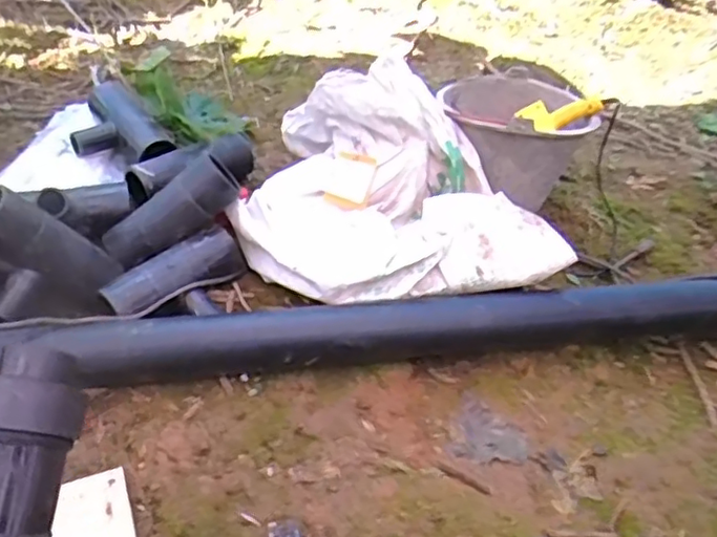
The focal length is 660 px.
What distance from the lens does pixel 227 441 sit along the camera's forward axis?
2.957 feet

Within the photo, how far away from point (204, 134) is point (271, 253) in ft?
1.26

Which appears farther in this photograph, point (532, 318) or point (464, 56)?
point (464, 56)

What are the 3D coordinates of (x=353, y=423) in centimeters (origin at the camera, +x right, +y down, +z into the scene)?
(-0.8, 22.4, 95.9)

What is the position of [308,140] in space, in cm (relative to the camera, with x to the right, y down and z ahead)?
(-10.1, -25.7, 132.3)

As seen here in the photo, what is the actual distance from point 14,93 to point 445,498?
137.3cm

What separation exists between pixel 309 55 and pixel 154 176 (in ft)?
2.67

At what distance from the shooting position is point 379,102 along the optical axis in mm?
1288

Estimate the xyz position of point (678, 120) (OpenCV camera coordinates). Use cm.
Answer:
(86.0, -39.9, 177.8)

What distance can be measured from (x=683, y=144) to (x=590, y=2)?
28.77 inches

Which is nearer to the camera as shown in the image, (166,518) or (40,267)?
(166,518)

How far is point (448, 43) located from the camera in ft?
6.36

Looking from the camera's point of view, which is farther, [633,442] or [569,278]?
[569,278]

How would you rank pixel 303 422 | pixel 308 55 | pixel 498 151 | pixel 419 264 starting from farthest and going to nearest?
pixel 308 55 → pixel 498 151 → pixel 419 264 → pixel 303 422

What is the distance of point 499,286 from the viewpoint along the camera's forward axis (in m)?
1.05

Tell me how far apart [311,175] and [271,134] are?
299 mm

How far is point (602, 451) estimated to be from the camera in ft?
3.17

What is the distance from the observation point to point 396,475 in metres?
0.90

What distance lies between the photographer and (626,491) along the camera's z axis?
918 mm

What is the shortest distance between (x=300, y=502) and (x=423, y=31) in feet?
5.16

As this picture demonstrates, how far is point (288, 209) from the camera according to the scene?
1.15 meters

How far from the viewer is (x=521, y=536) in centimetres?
84.6

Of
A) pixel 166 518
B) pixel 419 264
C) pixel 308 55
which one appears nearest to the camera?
pixel 166 518
